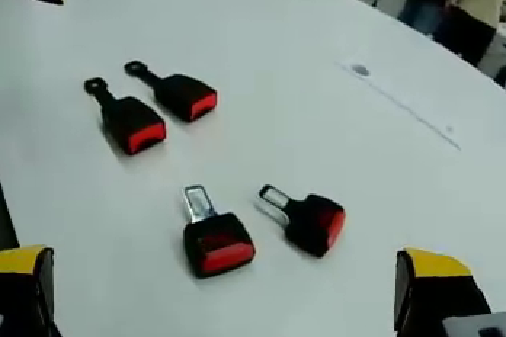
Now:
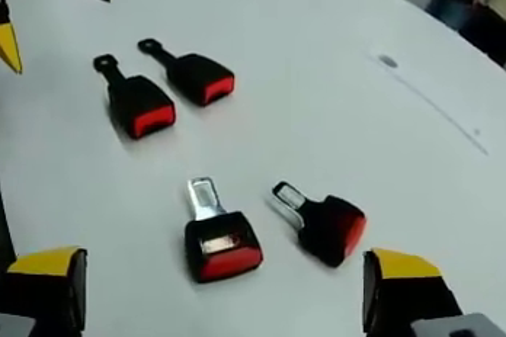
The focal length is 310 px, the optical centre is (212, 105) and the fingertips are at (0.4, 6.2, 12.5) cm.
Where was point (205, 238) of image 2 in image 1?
[203, 239]
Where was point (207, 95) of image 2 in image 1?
[193, 111]
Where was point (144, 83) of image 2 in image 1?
[134, 103]
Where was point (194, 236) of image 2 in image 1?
[192, 237]
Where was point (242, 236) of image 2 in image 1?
[235, 234]
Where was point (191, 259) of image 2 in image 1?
[191, 257]
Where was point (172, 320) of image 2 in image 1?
[177, 313]
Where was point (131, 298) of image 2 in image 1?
[138, 296]
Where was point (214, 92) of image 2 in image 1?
[199, 108]
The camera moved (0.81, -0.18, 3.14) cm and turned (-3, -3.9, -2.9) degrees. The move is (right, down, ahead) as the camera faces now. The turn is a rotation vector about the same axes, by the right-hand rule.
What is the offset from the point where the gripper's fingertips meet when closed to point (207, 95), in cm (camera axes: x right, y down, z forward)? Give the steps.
Match in image 1: (193, 111)
Lens distortion: small
With the camera's turn undone = (193, 111) rotated by (3, 3.9, 2.9) degrees = (214, 94)
Disparity in x = 214 − 207 = 7 px, too small to triangulate
Estimated depth ≈ 34.4 cm
Right of the camera = (x − centre x) × depth / focal length = (207 − 212) × 34.4 / 310 = -0.6 cm
Down from the camera = (y − centre y) × depth / focal length = (95 − 105) × 34.4 / 310 = -1.1 cm
From the fingertips = (right, down, depth) − fingertips = (-0.6, -1.1, 34.4) − (0.4, 6.2, 12.5) = (-1.0, -7.3, 21.9) cm
Between the fingers? no
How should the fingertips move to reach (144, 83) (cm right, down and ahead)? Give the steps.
Match in image 1: (134, 103)
Lens distortion: too large to triangulate
Estimated depth ≈ 33.1 cm
Right of the camera = (x − centre x) × depth / focal length = (144 − 212) × 33.1 / 310 = -7.3 cm
Down from the camera = (y − centre y) × depth / focal length = (83 − 105) × 33.1 / 310 = -2.3 cm
From the fingertips = (right, down, depth) − fingertips = (-7.3, -2.3, 33.1) − (0.4, 6.2, 12.5) = (-7.7, -8.5, 20.6) cm
Between the fingers? no
